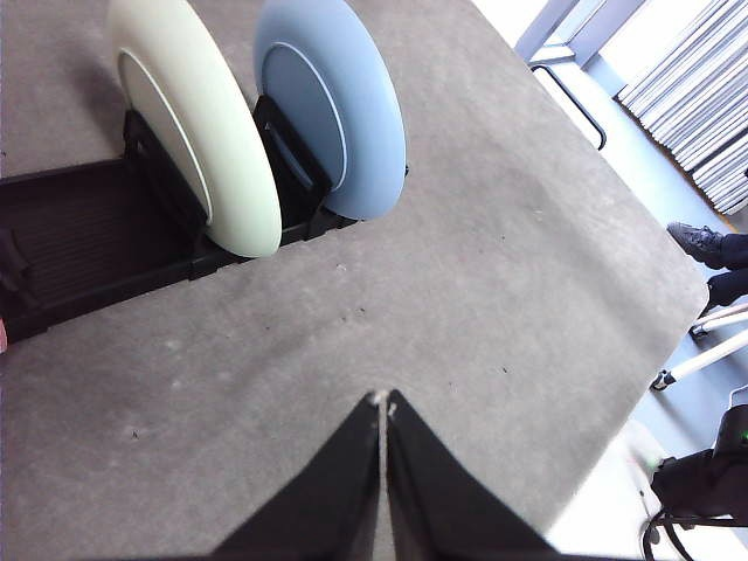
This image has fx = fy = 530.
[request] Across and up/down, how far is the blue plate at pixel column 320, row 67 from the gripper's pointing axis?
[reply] You'd move 4.5 cm left and 8.1 cm up.
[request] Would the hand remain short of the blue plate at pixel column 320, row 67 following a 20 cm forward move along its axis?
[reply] yes
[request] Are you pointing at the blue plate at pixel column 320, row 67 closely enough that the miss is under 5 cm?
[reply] no
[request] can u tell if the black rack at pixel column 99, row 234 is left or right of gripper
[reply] That's left.
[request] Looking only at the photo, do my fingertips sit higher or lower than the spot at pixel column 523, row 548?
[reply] In the photo, the fingertips appear higher than the spot at pixel column 523, row 548.
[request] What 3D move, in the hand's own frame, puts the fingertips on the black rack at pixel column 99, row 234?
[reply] Go 21.7 cm left, 3.8 cm down and 28.9 cm forward.
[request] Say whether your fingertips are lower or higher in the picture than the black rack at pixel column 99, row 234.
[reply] In the picture, the fingertips appear lower than the black rack at pixel column 99, row 234.
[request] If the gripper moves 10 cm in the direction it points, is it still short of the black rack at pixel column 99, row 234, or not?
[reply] yes
